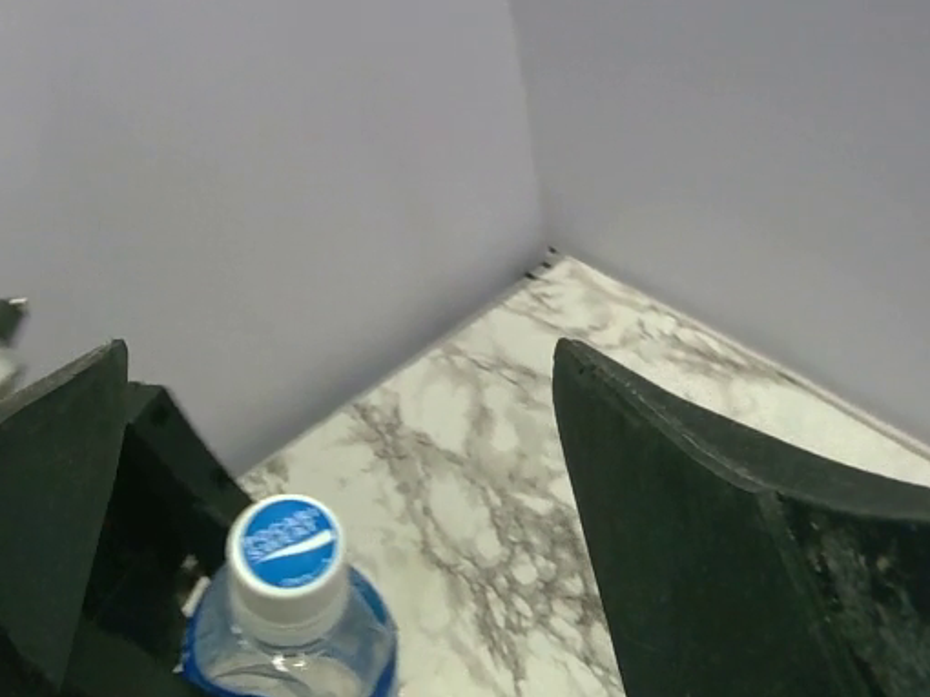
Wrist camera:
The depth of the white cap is 18.2 cm.
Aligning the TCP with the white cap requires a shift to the left.
